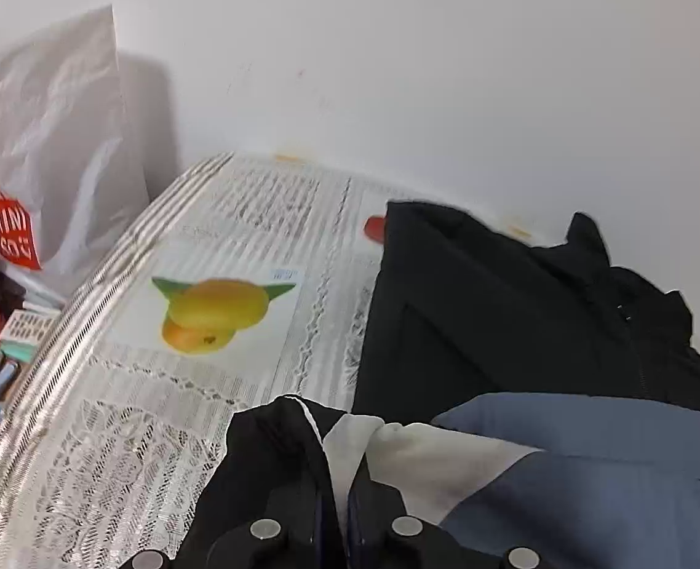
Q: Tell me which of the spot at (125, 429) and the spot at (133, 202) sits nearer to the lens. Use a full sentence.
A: Of the two, the spot at (125, 429) and the spot at (133, 202), the one nearest the camera is the spot at (125, 429).
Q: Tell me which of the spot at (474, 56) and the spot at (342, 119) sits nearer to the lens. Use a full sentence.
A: Of the two, the spot at (474, 56) and the spot at (342, 119), the one nearest the camera is the spot at (474, 56).
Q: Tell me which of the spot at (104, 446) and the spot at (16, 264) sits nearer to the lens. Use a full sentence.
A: Of the two, the spot at (104, 446) and the spot at (16, 264), the one nearest the camera is the spot at (104, 446).
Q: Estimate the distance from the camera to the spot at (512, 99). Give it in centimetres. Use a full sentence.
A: The spot at (512, 99) is at a depth of 31.2 centimetres.
